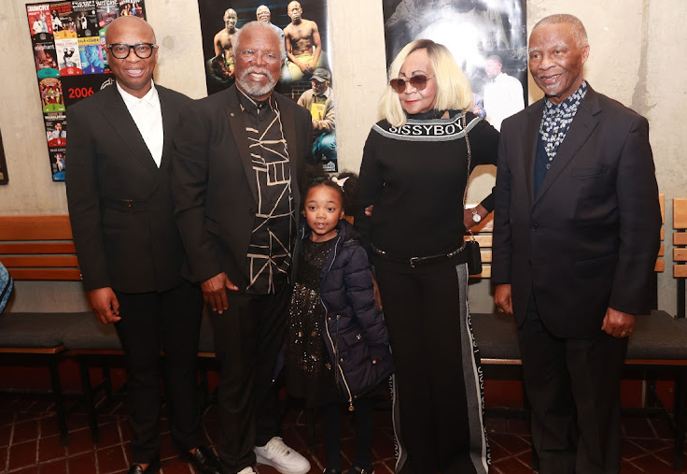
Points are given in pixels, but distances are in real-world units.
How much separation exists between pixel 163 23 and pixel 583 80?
271 cm

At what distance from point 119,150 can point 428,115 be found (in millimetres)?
1469

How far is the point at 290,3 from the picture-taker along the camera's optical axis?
3.61m

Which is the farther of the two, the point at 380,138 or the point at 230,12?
the point at 230,12

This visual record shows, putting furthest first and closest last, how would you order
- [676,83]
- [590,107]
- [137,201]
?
[676,83] → [137,201] → [590,107]

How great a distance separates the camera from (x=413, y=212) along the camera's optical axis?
2615mm

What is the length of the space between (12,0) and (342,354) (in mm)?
3348

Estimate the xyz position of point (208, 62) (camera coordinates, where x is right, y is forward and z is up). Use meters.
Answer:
(-0.89, 3.80, 1.15)

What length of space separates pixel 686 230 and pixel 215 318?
2.85 m

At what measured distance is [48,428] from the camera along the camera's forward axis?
376 cm

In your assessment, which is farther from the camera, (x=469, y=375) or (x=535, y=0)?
(x=535, y=0)

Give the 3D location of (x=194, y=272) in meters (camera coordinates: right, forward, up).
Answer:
(-0.69, 2.66, -0.16)

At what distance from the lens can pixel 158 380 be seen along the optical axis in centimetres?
306

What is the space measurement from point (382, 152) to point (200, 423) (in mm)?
1822

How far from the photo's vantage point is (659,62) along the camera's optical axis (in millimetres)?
3348

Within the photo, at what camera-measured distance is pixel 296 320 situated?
9.60ft

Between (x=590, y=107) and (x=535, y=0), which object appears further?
(x=535, y=0)

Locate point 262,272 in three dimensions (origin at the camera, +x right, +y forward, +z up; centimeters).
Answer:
(-38, 272, -17)

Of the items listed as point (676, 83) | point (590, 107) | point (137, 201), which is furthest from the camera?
point (676, 83)

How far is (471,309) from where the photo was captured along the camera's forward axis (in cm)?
388

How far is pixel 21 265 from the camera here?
4148 mm

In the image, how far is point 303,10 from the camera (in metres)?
3.62

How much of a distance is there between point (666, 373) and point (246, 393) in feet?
8.39
